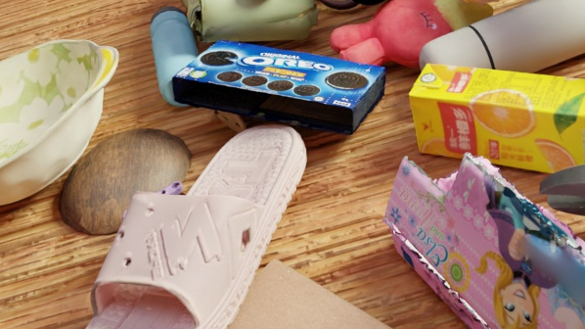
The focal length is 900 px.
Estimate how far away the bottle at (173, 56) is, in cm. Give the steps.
Opposite edges: (167, 7), (183, 106)
Real size ~ 9.1 cm
Size in the image = sqrt((183 - 167)**2 + (106 - 7)**2) = 100 px
Distance = focal length * real size / size in the image = 900 * 9.1 / 100 = 81.9 cm
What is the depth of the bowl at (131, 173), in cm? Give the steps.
Opposite edges: (63, 220), (176, 135)
Real size ~ 11.2 cm
Size in the image = sqrt((176 - 63)**2 + (220 - 135)**2) = 141 px
Distance = focal length * real size / size in the image = 900 * 11.2 / 141 = 71.5 cm
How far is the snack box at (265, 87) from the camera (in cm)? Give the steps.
Opposite edges: (181, 68), (378, 102)
Real size ~ 15.7 cm
Size in the image = sqrt((378 - 181)**2 + (102 - 68)**2) = 200 px
Distance = focal length * real size / size in the image = 900 * 15.7 / 200 = 70.7 cm
